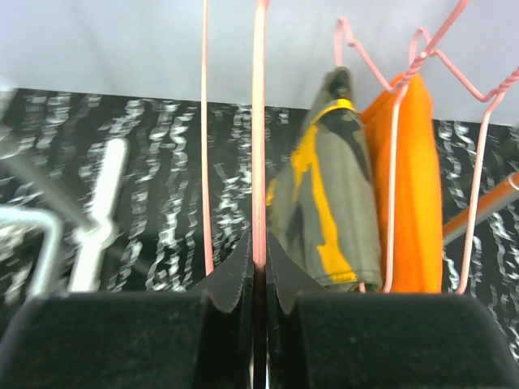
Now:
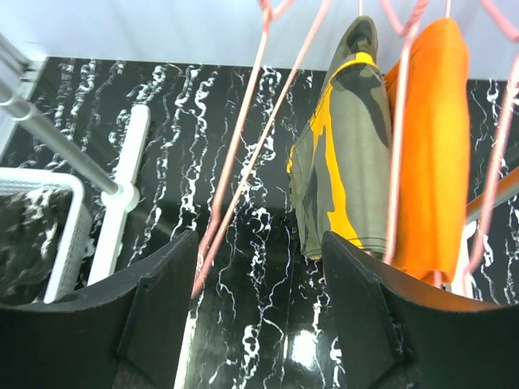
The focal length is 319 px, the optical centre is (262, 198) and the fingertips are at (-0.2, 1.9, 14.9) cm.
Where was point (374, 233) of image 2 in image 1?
[366, 265]
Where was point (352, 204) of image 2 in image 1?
[344, 238]
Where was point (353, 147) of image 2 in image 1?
[341, 184]
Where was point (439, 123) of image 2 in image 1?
[414, 163]
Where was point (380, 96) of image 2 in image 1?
[361, 139]
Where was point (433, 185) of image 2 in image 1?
[415, 221]
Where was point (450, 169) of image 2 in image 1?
[427, 205]
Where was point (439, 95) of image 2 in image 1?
[413, 138]
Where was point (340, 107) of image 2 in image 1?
[326, 147]
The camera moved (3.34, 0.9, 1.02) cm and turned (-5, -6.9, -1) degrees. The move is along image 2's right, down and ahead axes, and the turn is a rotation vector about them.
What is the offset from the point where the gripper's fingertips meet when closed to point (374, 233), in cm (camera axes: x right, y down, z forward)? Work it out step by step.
In image 1: (366, 265)
Lens distortion: small
Without the rotation = (366, 265) rotated by (5, 6.9, 1) degrees = (408, 241)
Disparity in x = 408 - 374 = 34 px
Pixels from centre = 408 - 262 = 146 px
Depth = (focal length · move right - pixels from centre · move ahead) / disparity = (319 · 3.34 - 146 · 1.02) / 34 = (1065.46 - 148.92) / 34 = 916.54 / 34 = 27.0 cm
Right of the camera = (x - centre x) · depth / focal length = (374 - 262) · 27.0 / 319 = 9.5 cm
Down from the camera = (y - centre y) · depth / focal length = (233 - 198) · 27.0 / 319 = 3.0 cm
From the fingertips = (right, down, depth) - fingertips = (9.5, 3.0, 27.0) - (-0.2, 1.9, 14.9) = (9.7, 1.1, 12.1) cm
Between the fingers? no
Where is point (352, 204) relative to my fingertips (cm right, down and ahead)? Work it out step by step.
In image 1: (344, 238)
Lens distortion: small
Without the rotation = (344, 238) rotated by (5, 6.9, 1) degrees = (385, 213)
Disparity in x = 385 - 352 = 33 px
Pixels from centre = 385 - 262 = 123 px
Depth = (focal length · move right - pixels from centre · move ahead) / disparity = (319 · 3.34 - 123 · 1.02) / 33 = (1065.46 - 125.46) / 33 = 940 / 33 = 28.5 cm
Right of the camera = (x - centre x) · depth / focal length = (352 - 262) · 28.5 / 319 = 8.0 cm
Down from the camera = (y - centre y) · depth / focal length = (204 - 198) · 28.5 / 319 = 0.5 cm
From the fingertips = (right, down, depth) - fingertips = (8.0, 0.5, 28.5) - (-0.2, 1.9, 14.9) = (8.2, -1.4, 13.6) cm
Between the fingers? no
